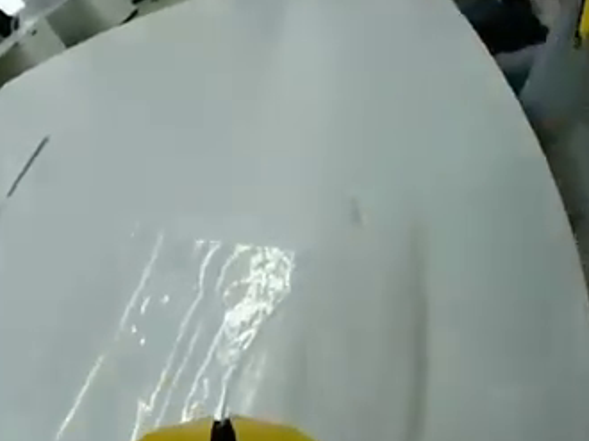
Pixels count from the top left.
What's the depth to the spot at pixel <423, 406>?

6.4 in

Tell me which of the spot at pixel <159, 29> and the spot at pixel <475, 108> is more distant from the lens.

the spot at pixel <159, 29>

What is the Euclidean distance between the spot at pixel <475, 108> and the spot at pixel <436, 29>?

6.5 in

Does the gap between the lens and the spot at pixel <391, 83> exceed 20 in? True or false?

false

